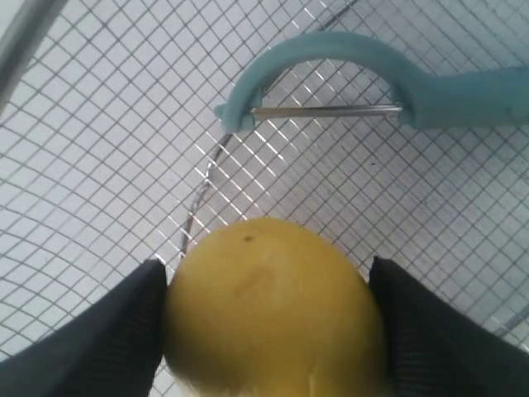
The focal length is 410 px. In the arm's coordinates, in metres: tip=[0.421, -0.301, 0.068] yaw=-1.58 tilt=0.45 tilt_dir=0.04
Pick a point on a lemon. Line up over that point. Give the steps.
Lemon: pixel (273, 316)
Going straight down, the gripper lands at: (269, 288)
Gap right in the image ≈ 0.001 m
Gap up in the image ≈ 0.000 m
Image right, in the arm's axes = (cos(yaw), sin(yaw)) = (cos(-1.58), sin(-1.58)) = (-0.009, -1.000)
Image up, in the arm's axes = (-sin(yaw), cos(yaw)) = (1.000, -0.009)
Move = gap right × image right + gap up × image up = 0.001 × (-0.009, -1.000) + 0.000 × (1.000, -0.009) = (0.000, -0.001) m
Goal = tip + move = (0.421, -0.301) + (0.000, -0.001) = (0.421, -0.302) m
Distance to move = √(0.000² + (-0.001)²) = 0.001 m
Lined up to begin with (within 0.02 m)? 0.001 < 0.02, so yes
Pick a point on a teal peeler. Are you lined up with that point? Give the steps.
Teal peeler: pixel (491, 98)
Going straight down, the gripper lands at: (269, 288)
Gap right in the image ≈ 0.075 m
Gap up in the image ≈ 0.061 m
Image right, in the arm's axes = (cos(yaw), sin(yaw)) = (cos(-1.58), sin(-1.58)) = (-0.009, -1.000)
Image up, in the arm's axes = (-sin(yaw), cos(yaw)) = (1.000, -0.009)
Move = gap right × image right + gap up × image up = 0.075 × (-0.009, -1.000) + 0.061 × (1.000, -0.009) = (0.060, -0.076) m
Goal = tip + move = (0.421, -0.301) + (0.060, -0.076) = (0.481, -0.377) m
Distance to move = √(0.060² + (-0.076)²) = 0.097 m
Lined up (within 0.02 m)? 0.097 ≥ 0.02, so no
